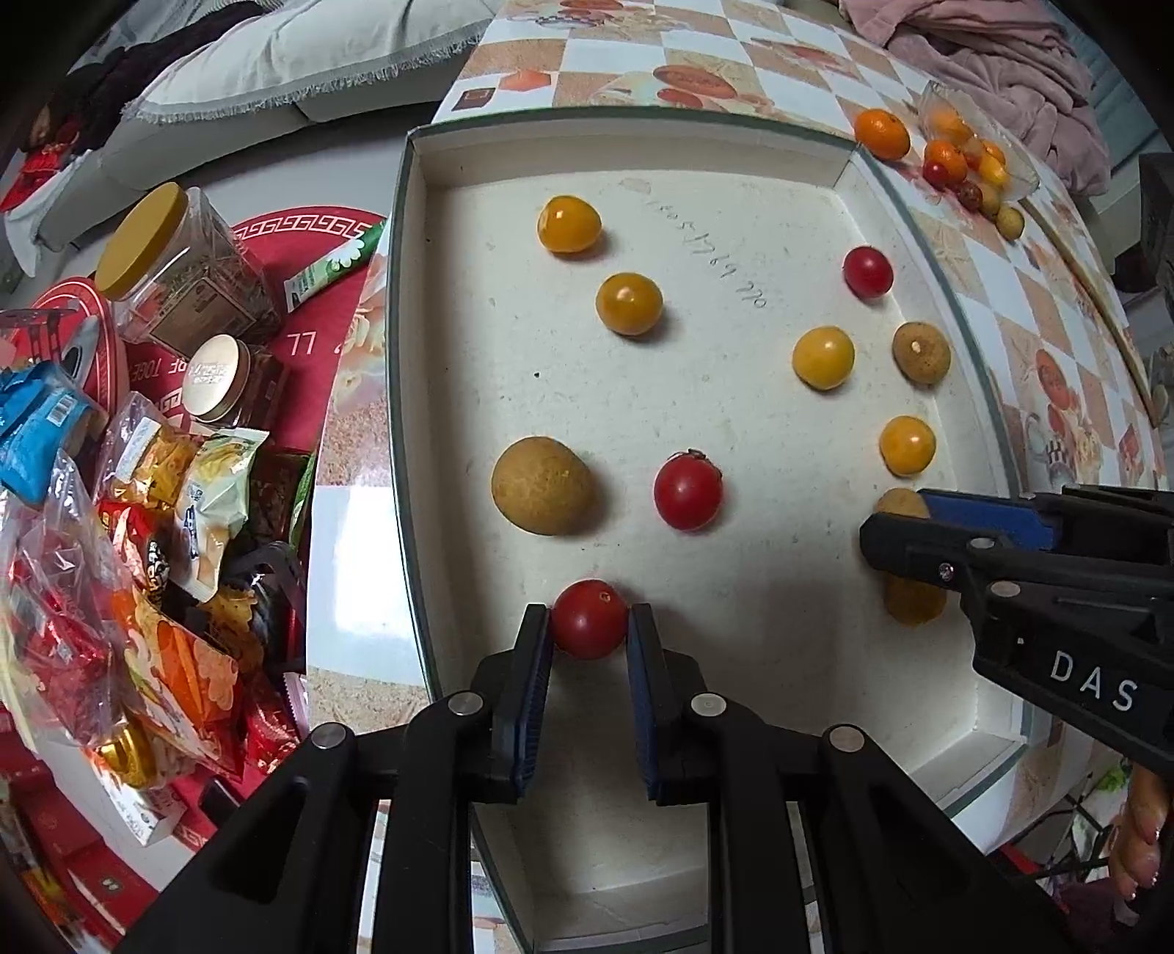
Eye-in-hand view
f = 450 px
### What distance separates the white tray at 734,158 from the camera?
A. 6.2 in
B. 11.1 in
A

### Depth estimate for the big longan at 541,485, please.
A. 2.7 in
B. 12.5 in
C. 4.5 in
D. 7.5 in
C

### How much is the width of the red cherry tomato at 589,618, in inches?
0.8 in

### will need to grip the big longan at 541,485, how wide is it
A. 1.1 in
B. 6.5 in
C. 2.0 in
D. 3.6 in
A

